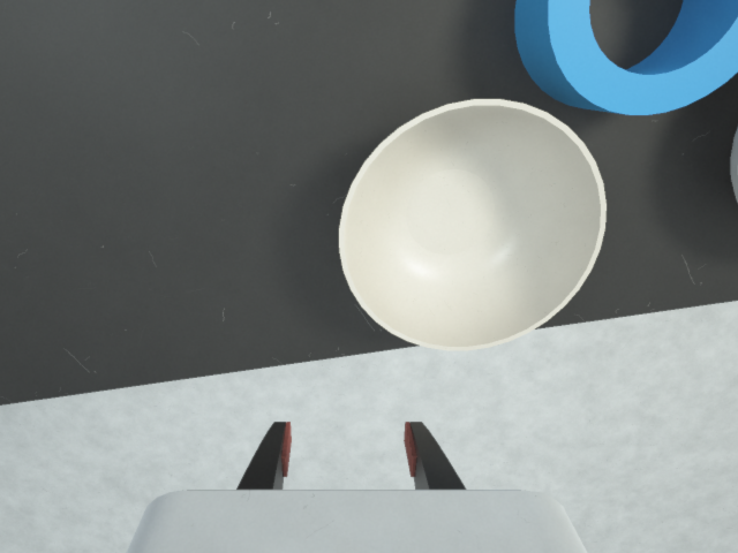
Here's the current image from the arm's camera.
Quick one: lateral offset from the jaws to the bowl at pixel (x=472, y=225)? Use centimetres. 9.0 right
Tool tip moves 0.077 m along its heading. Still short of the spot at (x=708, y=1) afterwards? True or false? True.
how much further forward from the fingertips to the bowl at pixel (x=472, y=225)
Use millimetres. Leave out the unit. 178
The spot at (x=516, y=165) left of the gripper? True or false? False.
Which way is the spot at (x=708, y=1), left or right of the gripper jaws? right
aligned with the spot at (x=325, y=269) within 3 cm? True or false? True.
